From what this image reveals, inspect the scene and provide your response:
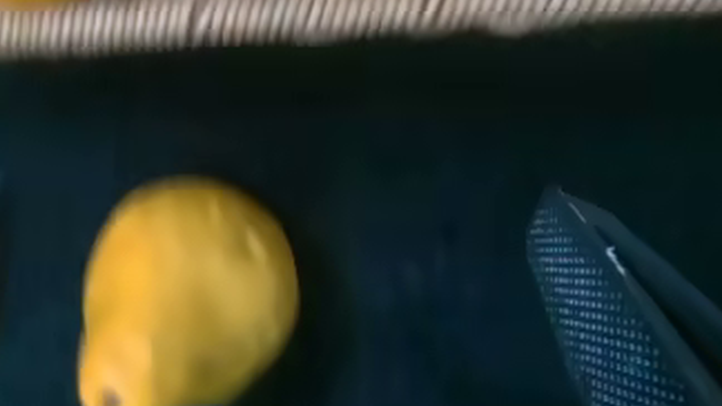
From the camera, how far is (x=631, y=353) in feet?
0.33

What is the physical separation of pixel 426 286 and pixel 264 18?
4.52 inches

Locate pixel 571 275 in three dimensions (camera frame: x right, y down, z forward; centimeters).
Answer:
(3.2, 1.1, 12.0)

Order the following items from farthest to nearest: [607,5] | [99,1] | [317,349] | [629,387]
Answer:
1. [317,349]
2. [99,1]
3. [607,5]
4. [629,387]

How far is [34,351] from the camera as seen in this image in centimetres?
26.5

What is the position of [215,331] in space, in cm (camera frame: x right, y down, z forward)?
(-4.0, 3.5, 19.6)

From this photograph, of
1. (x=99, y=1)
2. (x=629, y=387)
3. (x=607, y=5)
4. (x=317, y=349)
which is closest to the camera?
(x=629, y=387)

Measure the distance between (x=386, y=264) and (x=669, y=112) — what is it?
9.5 cm

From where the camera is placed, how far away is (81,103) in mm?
245

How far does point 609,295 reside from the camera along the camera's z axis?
0.355 feet

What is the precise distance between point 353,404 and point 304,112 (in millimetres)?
104

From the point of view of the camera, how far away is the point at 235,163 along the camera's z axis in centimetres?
24.6

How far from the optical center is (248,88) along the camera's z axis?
0.790 feet

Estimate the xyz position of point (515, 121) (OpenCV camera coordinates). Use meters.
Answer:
(0.046, -0.025, 0.238)

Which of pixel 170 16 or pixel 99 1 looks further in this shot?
pixel 99 1

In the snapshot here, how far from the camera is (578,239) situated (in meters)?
0.12

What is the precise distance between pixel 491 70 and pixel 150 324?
12.9cm

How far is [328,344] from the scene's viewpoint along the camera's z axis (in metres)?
0.26

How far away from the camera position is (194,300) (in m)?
0.20

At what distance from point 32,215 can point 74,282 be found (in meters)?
0.03

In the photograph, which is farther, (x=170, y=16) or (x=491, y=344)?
(x=491, y=344)

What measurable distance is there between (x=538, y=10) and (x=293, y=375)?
15.0 centimetres
